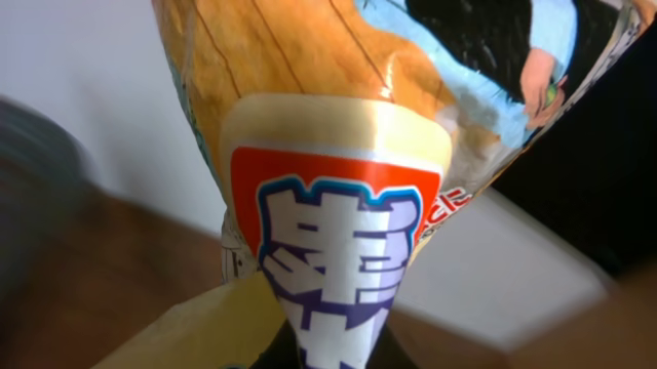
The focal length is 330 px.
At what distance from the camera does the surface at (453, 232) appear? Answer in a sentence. The surface at (453, 232) has a depth from the camera of 69.1 centimeters.
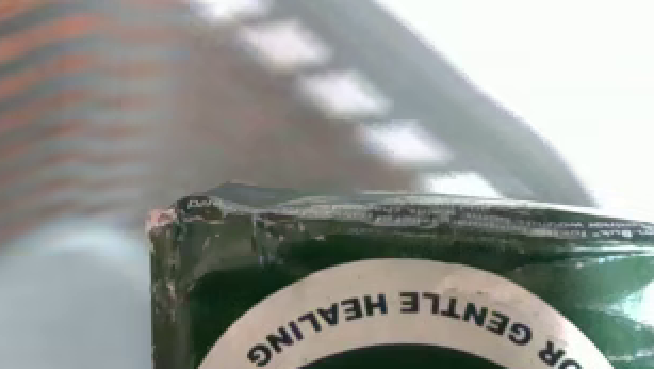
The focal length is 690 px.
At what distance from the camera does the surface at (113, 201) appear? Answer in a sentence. The surface at (113, 201) has a depth from the camera of 45.4 centimeters.
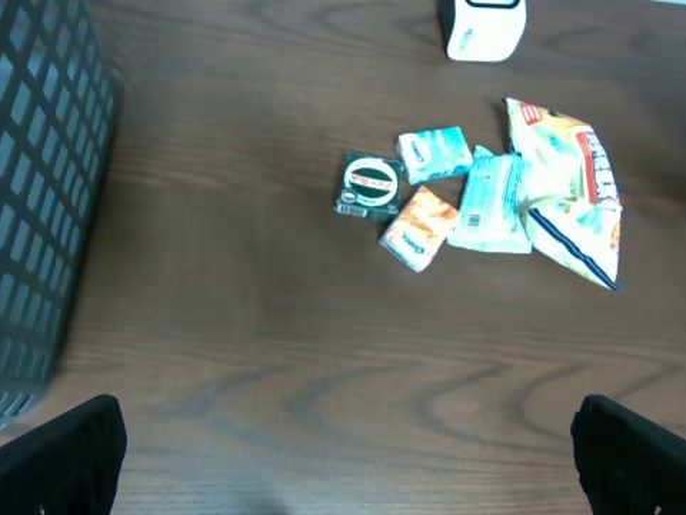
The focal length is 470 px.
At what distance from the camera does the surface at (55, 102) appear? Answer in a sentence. The surface at (55, 102) has a depth from the camera of 32.4 centimeters.
